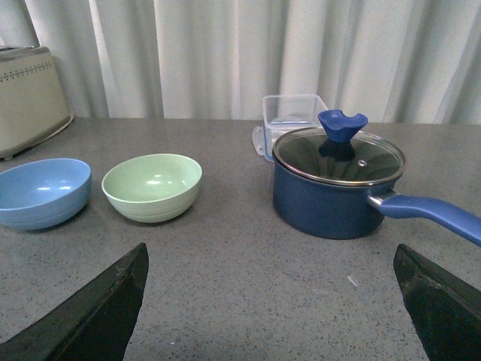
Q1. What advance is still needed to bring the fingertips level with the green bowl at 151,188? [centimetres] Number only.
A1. 32.4

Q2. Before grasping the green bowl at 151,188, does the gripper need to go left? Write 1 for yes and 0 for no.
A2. 1

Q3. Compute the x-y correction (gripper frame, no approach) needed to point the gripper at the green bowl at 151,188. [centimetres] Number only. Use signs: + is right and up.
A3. (-14.8, -16.9)

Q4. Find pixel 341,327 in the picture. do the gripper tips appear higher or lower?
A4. higher

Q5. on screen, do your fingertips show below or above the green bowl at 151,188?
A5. below

